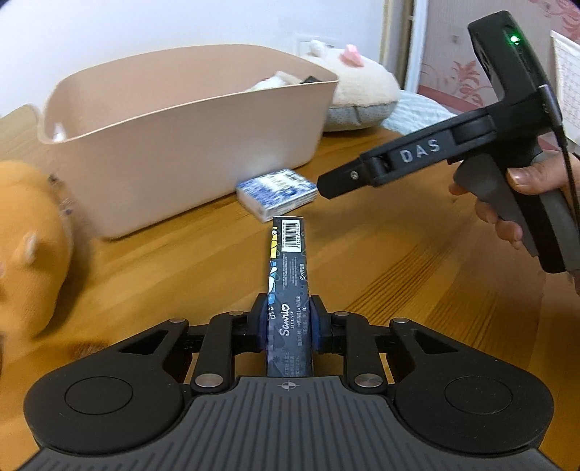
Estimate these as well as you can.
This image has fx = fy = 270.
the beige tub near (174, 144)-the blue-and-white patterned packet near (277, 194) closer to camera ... beige tub
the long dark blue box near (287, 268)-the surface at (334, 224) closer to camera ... long dark blue box near (287, 268)
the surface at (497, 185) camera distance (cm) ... 13.9
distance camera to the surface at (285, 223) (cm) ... 19.0
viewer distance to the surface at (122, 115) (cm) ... 27.7
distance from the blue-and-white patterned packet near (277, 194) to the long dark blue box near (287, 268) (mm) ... 102
